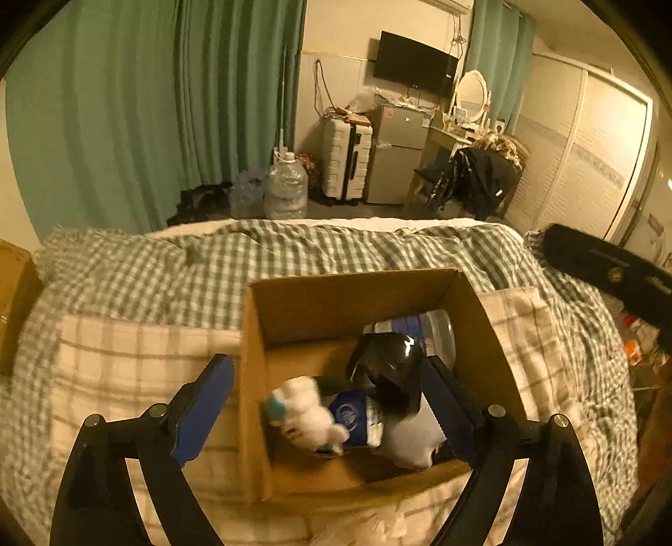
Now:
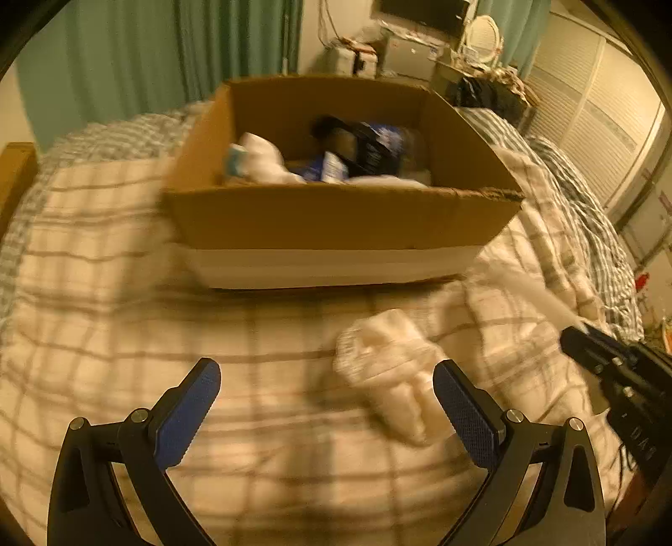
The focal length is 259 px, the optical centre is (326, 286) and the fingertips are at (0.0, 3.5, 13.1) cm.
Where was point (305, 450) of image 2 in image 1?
out of view
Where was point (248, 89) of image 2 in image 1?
[273, 291]
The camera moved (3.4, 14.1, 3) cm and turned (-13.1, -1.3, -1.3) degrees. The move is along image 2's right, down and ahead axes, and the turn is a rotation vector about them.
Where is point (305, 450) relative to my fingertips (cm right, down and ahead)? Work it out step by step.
In image 1: out of view, so can't triangulate
Depth ≈ 13.9 cm
Right of the camera ≈ -1.3 cm
Down from the camera ≈ 10.4 cm
Offset = (right, down, depth) - fingertips = (-1.3, 10.4, 13.9) - (0.0, 3.5, 13.1) = (-1.3, 6.9, 0.8) cm
Between the fingers? no
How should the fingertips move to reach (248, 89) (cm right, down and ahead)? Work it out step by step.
In image 1: (273, 291)
Lens distortion: too large to triangulate
Depth ≈ 18.6 cm
Right of the camera ≈ -7.5 cm
Down from the camera ≈ -18.9 cm
Offset = (right, down, depth) - fingertips = (-7.5, -18.9, 18.6) - (0.0, 3.5, 13.1) = (-7.5, -22.4, 5.5) cm
Between the fingers? no
